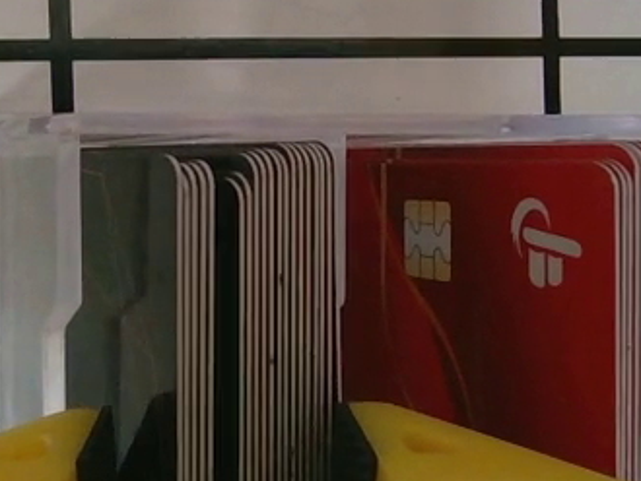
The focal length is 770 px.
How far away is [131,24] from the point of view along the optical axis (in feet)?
0.442

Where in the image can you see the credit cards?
(257, 332)

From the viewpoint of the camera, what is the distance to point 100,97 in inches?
5.28

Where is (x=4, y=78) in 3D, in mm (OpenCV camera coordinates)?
(-56, -29, 128)

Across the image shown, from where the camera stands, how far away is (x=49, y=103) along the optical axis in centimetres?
13.1

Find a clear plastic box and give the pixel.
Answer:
[10,274]

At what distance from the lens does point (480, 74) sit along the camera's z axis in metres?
0.160

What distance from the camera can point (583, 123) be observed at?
0.168 meters

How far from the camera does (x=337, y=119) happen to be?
0.150 meters

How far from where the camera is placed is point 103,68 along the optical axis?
5.27 inches

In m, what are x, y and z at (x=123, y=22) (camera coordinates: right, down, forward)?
(-0.036, -0.040, 0.134)

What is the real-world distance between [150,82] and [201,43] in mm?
12

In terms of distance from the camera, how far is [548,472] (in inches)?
3.05
